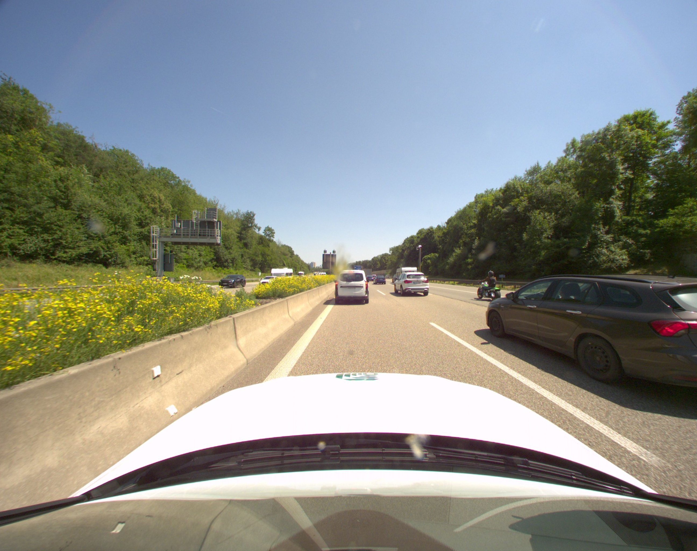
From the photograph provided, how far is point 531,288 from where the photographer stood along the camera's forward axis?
5266 mm

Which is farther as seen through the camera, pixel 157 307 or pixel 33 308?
pixel 157 307

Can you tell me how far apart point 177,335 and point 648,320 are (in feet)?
18.2

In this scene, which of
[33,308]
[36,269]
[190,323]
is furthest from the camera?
[36,269]

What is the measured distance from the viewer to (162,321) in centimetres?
306

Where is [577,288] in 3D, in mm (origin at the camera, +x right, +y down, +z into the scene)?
(3709, 238, 4322)

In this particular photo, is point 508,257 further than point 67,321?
Yes

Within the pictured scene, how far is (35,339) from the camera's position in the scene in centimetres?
196

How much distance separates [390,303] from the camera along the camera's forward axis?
13.5m

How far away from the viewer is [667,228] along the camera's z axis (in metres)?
22.5

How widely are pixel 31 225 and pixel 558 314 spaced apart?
4190 centimetres

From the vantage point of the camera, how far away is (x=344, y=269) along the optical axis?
13.4m

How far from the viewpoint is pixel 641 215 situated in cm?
2790

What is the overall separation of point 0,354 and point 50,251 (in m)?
38.0

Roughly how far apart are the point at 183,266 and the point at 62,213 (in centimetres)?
2042

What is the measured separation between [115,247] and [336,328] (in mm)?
40821

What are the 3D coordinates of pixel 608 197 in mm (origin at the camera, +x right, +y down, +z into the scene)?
(26667, -7920, 27278)

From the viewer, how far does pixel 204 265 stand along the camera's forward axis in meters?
53.5

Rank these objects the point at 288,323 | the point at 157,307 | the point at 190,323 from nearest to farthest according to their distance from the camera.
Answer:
the point at 157,307, the point at 190,323, the point at 288,323

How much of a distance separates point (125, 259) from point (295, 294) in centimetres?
3872

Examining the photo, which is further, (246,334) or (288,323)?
(288,323)

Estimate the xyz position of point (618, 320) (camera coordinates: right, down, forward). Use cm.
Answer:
(346, 60, 341)

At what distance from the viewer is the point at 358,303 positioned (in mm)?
13680
